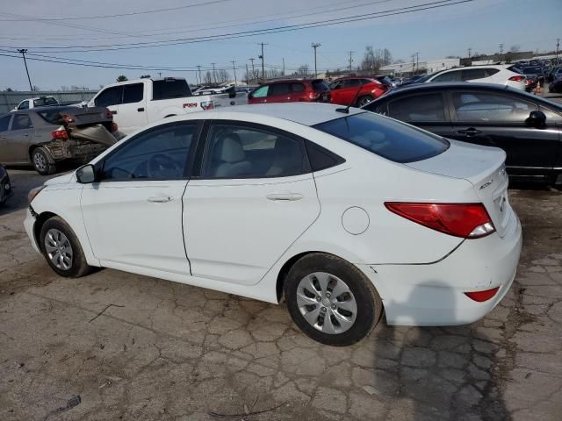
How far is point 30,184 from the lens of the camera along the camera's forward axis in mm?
9523

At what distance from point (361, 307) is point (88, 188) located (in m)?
2.62

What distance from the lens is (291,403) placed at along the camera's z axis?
2.58 metres

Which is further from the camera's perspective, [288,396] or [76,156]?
[76,156]

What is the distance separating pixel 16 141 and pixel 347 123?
996 centimetres

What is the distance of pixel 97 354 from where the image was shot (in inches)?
125

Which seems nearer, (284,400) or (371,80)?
(284,400)

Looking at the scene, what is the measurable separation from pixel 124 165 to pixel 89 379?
5.78 feet

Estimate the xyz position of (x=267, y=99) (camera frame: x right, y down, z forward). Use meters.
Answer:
(-0.54, -4.42, 17.95)

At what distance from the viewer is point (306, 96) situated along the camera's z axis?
1750 centimetres

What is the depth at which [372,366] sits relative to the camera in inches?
112

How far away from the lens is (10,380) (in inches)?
116

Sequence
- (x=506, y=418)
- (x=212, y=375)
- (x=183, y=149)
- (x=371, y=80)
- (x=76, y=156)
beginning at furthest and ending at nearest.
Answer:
(x=371, y=80) → (x=76, y=156) → (x=183, y=149) → (x=212, y=375) → (x=506, y=418)

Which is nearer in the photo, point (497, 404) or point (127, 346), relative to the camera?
point (497, 404)

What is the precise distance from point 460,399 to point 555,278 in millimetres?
1898

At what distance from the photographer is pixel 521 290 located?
3.65 metres

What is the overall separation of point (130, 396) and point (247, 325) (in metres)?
0.99

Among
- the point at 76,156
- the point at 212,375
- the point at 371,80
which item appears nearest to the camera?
the point at 212,375

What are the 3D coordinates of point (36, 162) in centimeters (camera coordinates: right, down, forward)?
(-561, -110, 1035)

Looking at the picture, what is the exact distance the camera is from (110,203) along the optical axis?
379cm

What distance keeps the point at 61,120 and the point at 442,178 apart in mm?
9653

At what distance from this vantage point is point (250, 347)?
315 centimetres

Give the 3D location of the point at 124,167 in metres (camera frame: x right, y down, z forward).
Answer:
(-1.34, -0.36, 3.86)
